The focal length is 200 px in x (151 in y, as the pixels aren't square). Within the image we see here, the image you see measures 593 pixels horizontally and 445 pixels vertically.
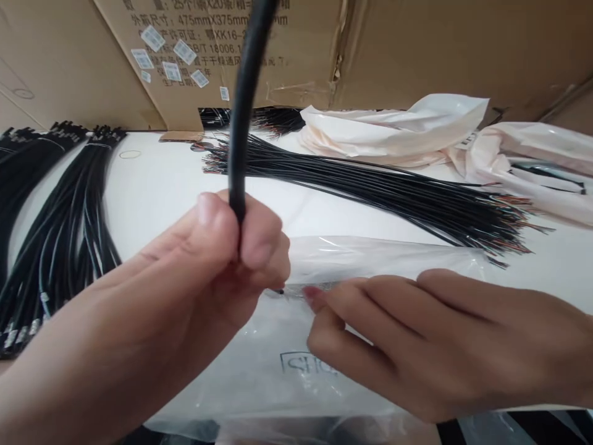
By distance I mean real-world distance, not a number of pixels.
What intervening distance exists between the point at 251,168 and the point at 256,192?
0.066m

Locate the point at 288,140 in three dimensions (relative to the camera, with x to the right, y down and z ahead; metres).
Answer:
(-0.019, -0.253, 0.456)

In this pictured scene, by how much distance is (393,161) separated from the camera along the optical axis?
397 millimetres

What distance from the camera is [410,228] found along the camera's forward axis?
0.992 feet

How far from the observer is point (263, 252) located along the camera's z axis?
2.47 inches

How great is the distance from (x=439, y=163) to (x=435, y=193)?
0.554 ft

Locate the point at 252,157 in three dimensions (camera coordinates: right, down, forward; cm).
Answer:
(-8.4, -16.3, 36.4)

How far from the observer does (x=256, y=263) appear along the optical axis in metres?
0.062

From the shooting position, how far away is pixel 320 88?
1.258ft

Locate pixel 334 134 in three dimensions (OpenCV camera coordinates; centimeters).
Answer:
(6.7, -21.2, 36.2)

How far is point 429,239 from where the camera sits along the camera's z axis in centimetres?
29.5

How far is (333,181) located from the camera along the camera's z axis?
0.340m

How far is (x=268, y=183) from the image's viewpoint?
0.351 metres

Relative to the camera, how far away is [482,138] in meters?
0.362
